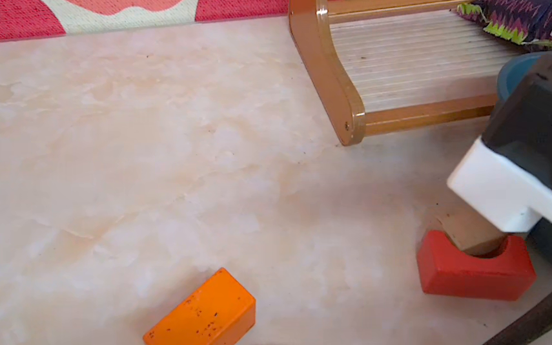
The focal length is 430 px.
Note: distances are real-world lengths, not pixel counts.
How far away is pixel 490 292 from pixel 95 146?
0.310 meters

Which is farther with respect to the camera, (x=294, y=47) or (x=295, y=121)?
(x=294, y=47)

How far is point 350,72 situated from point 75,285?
303 millimetres

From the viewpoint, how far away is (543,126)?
132mm

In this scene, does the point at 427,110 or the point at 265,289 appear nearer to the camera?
the point at 265,289

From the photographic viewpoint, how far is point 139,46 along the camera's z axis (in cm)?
45.3

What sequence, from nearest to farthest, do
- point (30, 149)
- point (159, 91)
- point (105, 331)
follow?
point (105, 331)
point (30, 149)
point (159, 91)

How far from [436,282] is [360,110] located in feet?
0.436

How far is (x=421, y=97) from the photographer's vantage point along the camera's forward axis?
41.2 cm

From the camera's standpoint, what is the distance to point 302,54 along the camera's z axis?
0.440 meters

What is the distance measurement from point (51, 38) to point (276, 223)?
1.077ft

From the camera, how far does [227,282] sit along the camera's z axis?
24.8 centimetres

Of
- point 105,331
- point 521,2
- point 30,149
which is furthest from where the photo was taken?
point 521,2

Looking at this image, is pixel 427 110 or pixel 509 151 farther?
pixel 427 110

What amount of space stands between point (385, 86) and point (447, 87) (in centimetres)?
5.7

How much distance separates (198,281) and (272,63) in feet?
0.777

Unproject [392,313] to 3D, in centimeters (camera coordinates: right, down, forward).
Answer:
(7.2, 8.2, 27.3)

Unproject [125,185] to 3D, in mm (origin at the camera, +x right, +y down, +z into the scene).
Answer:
(-118, 10, 331)

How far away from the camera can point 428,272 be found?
27.5cm

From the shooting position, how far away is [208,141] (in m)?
0.366

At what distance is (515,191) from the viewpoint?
0.447ft

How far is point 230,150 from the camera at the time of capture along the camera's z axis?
35.9cm

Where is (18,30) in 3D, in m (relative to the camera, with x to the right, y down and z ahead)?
(-0.295, -0.152, 0.485)
